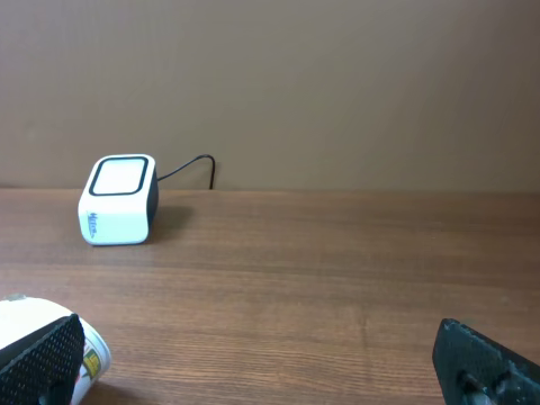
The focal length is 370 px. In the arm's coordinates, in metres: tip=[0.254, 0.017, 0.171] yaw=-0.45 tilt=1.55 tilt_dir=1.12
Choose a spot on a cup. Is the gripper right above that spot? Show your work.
Cup: at (15, 326)
Going straight down, the gripper lands: below the picture
Gap right in the picture ≈ -0.163 m
Gap up in the picture ≈ 0.107 m
Picture right, in the arm's axes = (cos(yaw), sin(yaw)) = (cos(-0.45), sin(-0.45)) = (0.900, -0.435)
Picture up, in the arm's axes = (-sin(yaw), cos(yaw)) = (0.435, 0.900)
Move = gap right × picture right + gap up × picture up = -0.163 × (0.900, -0.435) + 0.107 × (0.435, 0.900) = (-0.100, 0.167) m
New position = tip + move = (0.254, 0.017) + (-0.100, 0.167) = (0.154, 0.184) m
Length of the move = √((-0.100)² + 0.167²) = 0.195 m
Lined up (within 0.02 m)? 0.195 ≥ 0.02, so no
